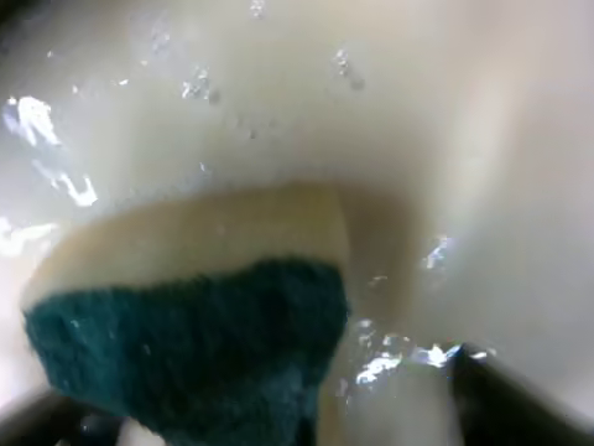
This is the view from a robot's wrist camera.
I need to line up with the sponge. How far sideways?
0.7 in left.
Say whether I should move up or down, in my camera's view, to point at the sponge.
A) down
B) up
B
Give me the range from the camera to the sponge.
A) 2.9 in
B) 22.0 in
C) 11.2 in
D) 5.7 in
A
